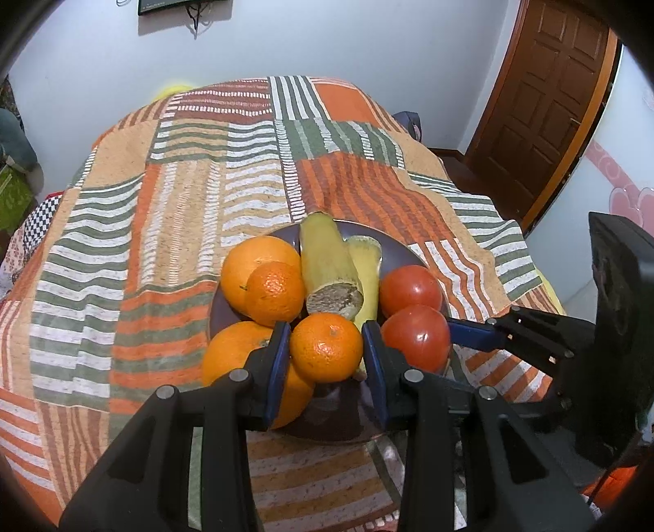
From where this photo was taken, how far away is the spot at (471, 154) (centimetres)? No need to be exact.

174 centimeters.

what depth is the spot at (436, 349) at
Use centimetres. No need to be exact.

13 centimeters.

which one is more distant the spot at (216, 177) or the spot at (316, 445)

The spot at (216, 177).

